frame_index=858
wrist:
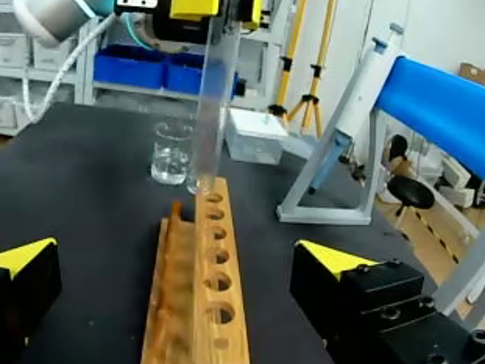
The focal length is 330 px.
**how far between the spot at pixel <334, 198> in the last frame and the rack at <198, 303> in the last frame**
41.7 centimeters.

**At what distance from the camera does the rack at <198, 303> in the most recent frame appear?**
22.0 centimeters.

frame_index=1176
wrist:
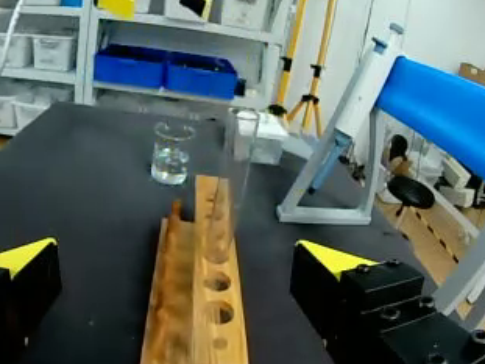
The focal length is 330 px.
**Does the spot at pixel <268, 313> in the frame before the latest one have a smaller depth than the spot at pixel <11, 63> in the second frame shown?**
Yes.

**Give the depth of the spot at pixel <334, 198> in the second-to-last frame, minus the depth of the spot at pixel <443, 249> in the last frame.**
-135.1 centimeters.

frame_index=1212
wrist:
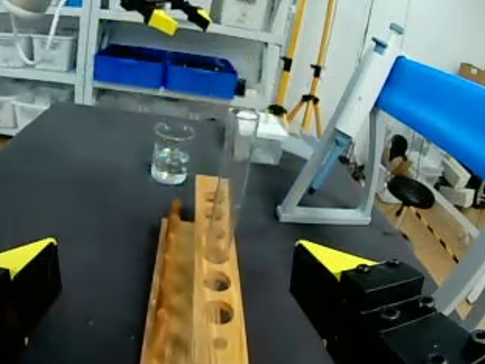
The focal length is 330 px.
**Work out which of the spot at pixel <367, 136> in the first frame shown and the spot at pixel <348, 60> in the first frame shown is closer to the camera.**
The spot at pixel <348, 60> in the first frame shown.

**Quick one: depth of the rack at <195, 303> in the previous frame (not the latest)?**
22.0 centimeters.

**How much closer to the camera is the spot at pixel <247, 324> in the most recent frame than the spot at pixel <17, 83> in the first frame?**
158.0 centimeters.

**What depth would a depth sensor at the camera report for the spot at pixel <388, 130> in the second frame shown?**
270.4 centimeters.

